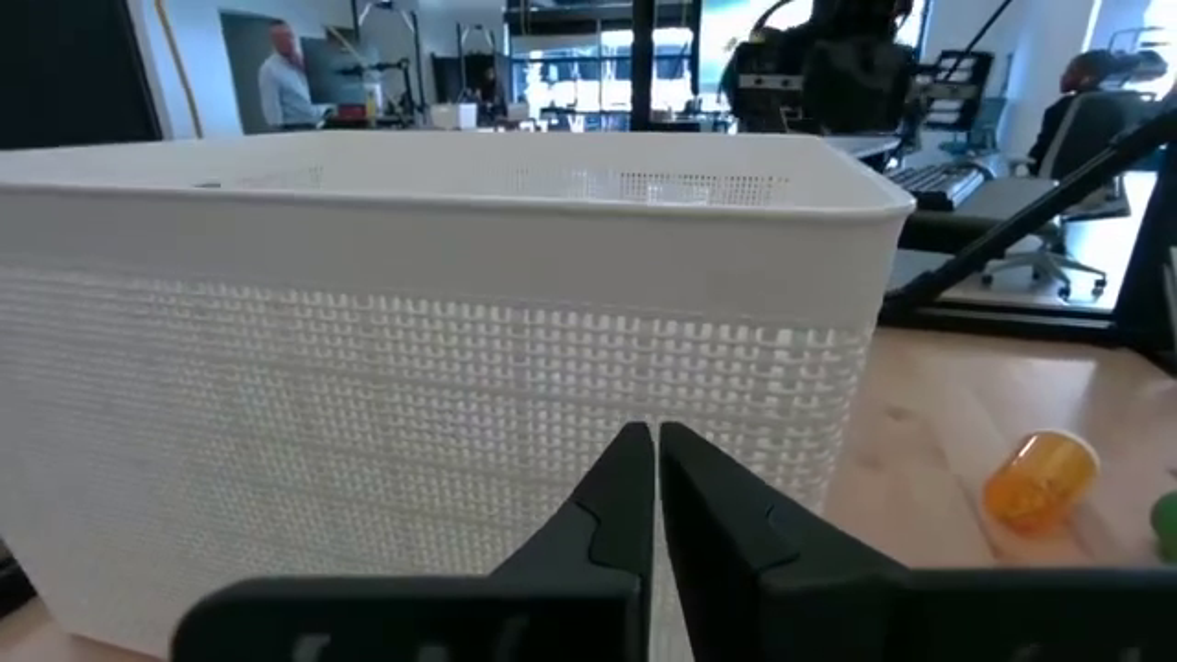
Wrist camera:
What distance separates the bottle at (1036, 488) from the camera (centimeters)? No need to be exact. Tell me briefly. Maybe 36 centimetres.
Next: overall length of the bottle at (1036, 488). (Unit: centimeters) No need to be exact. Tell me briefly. About 7 centimetres, I think.
